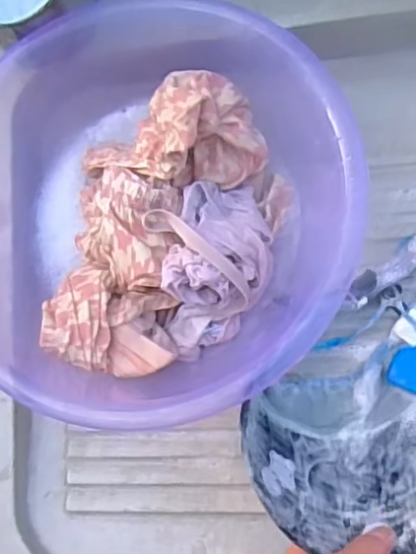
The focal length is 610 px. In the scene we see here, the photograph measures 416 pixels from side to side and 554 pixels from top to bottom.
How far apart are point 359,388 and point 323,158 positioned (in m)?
0.179

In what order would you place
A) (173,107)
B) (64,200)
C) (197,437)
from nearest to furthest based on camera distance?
(173,107) < (197,437) < (64,200)

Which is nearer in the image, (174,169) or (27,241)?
(174,169)

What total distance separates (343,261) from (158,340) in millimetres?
169

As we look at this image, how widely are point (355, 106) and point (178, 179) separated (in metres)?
0.176

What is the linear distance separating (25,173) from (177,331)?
0.199 metres

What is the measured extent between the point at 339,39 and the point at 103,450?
410 mm

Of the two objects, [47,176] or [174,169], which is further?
[47,176]

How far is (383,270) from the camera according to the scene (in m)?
0.494

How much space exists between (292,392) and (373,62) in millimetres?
300

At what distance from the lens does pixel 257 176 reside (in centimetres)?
50.8

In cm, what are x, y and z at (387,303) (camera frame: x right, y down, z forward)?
(14.4, 2.1, 49.1)

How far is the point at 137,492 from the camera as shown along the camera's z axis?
1.646 ft

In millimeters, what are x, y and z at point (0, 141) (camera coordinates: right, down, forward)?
(-183, -119, 545)

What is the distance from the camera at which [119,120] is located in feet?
1.824

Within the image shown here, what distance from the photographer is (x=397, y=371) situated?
0.466m

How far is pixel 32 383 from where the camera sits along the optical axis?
1.493 ft

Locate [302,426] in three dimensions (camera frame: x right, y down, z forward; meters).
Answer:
(0.073, 0.115, 0.468)

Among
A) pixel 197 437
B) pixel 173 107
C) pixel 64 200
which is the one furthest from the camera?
pixel 64 200

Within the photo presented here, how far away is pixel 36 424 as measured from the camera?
523 millimetres

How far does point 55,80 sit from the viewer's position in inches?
21.25

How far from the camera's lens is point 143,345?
481 millimetres
